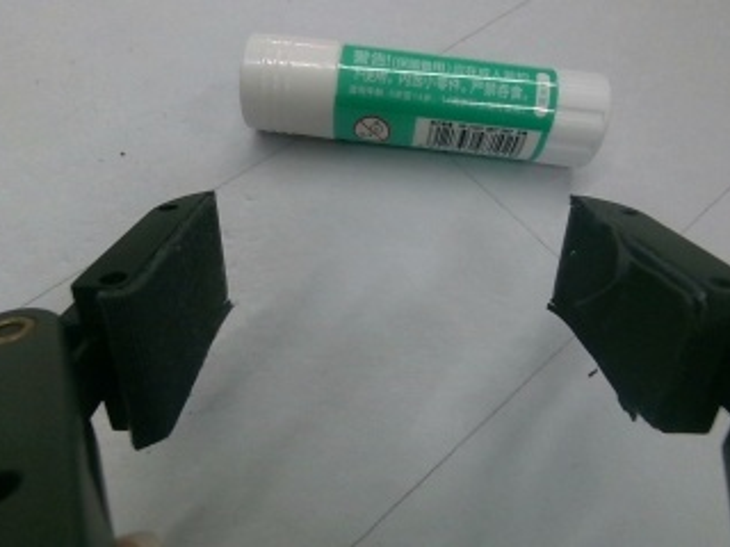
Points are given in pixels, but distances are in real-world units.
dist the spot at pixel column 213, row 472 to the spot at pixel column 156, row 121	10 cm
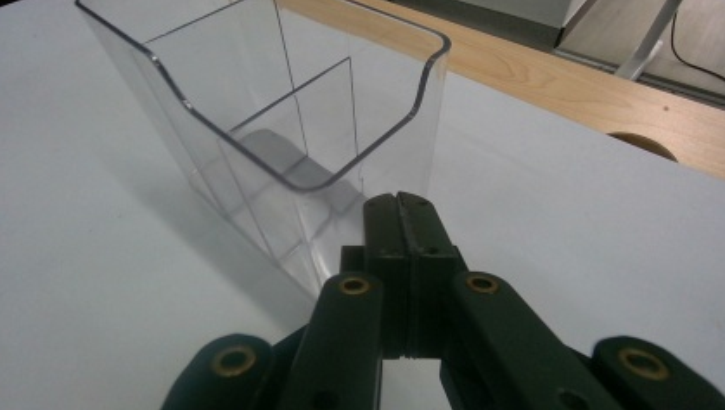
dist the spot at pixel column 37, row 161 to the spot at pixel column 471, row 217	26 cm
